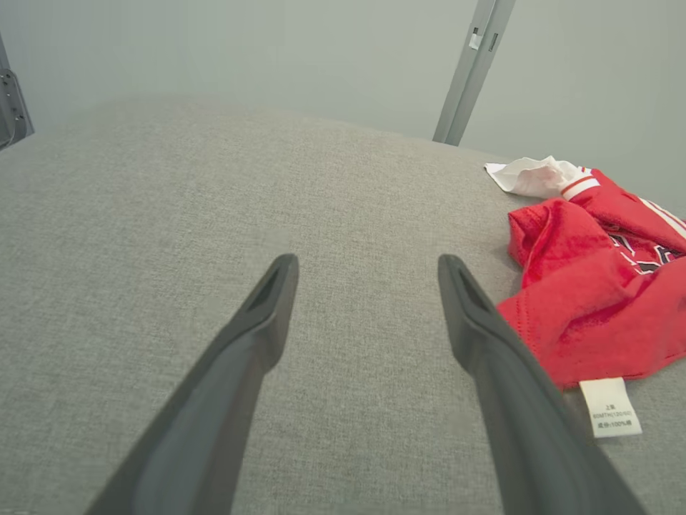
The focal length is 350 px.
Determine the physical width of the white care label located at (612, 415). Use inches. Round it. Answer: Just about 1 in.
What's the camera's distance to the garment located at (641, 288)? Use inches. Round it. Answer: I'd estimate 9 in.
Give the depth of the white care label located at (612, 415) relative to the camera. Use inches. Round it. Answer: Around 8 in.
